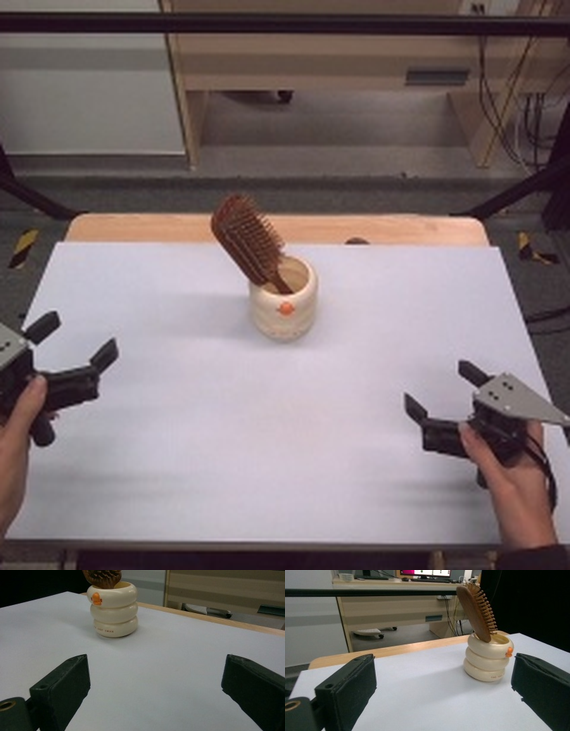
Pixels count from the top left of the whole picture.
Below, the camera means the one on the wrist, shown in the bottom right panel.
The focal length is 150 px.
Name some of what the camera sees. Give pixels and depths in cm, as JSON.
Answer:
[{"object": "cup", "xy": [486, 658], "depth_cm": 31.9}]

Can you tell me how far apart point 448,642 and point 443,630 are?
1401 mm

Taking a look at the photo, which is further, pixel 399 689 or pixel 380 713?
pixel 399 689

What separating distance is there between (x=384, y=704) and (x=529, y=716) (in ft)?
0.896

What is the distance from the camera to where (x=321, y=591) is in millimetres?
853

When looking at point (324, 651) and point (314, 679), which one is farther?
point (324, 651)

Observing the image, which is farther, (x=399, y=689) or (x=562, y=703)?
(x=399, y=689)

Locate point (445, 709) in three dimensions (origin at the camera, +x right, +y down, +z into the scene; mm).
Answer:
(33, 111, 273)

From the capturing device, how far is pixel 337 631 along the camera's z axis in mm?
1259

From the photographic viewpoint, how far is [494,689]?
0.328m

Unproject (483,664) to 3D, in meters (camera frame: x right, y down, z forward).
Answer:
(0.124, 0.032, 0.324)

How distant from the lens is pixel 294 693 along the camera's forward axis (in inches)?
11.15

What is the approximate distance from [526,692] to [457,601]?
170.6cm

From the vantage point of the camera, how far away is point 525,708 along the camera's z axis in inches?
11.25

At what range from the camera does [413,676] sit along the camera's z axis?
1.155ft

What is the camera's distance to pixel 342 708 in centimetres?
6.0

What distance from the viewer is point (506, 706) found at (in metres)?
0.289

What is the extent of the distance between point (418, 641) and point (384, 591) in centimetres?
98.8
